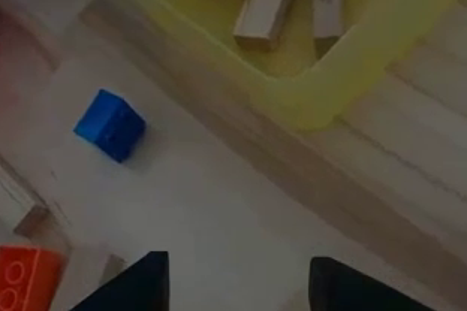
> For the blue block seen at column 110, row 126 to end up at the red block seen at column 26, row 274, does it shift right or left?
left
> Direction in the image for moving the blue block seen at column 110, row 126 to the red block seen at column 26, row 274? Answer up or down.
down
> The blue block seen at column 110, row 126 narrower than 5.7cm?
yep
